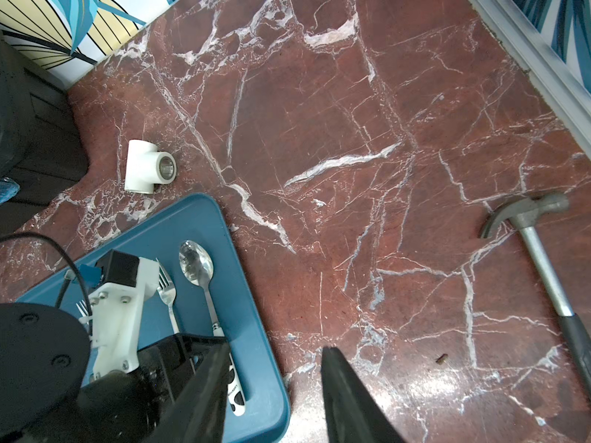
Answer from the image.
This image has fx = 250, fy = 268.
For this image, determine the depth of the hammer at pixel (554, 279). In inches, please. roughly 8.9 in
How far away from the viewer does the white tee fitting at pixel (147, 166) sit? In inches, please. roughly 11.4 in
Who is nearer to the camera, the spot at (435, 110) or the spot at (152, 414)? the spot at (152, 414)
Please tell me the depth of the spot at (546, 252) as seen from the camera. In inches, please. roughly 9.4 in
I want to know how far the spot at (144, 274) is from the camera. In inches, please. roughly 8.4 in
